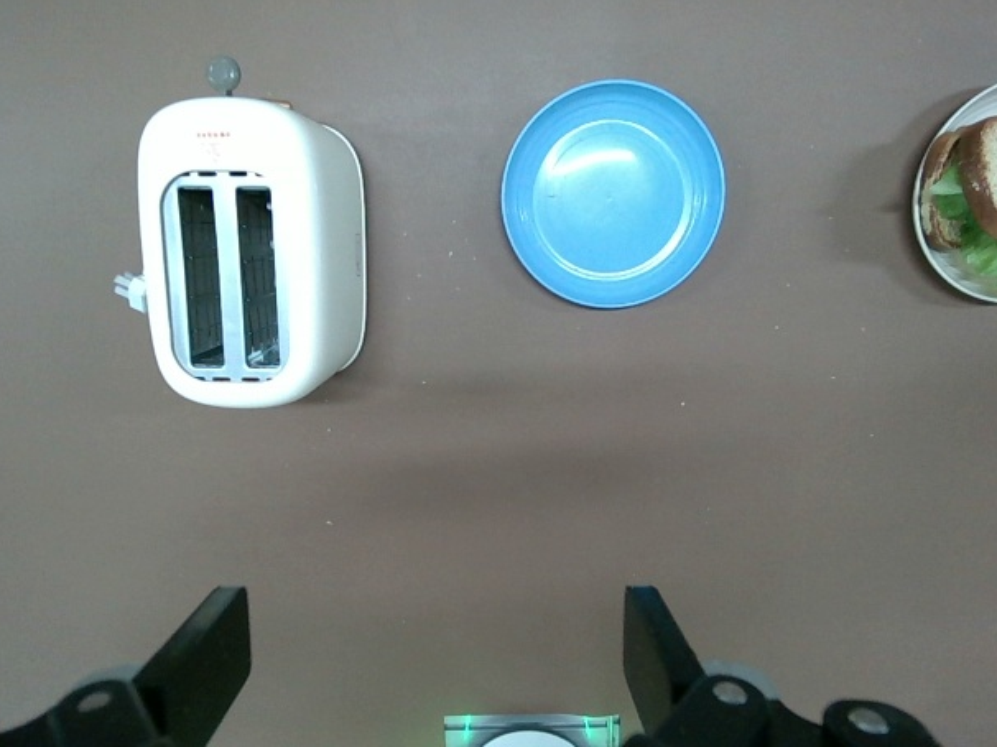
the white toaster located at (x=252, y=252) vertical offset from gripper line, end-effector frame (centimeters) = up: 11.4
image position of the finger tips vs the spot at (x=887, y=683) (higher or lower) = higher
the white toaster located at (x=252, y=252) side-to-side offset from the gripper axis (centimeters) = left: 15.8
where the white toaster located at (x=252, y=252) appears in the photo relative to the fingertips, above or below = above
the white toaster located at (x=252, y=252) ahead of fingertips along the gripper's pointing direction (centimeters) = 31.7
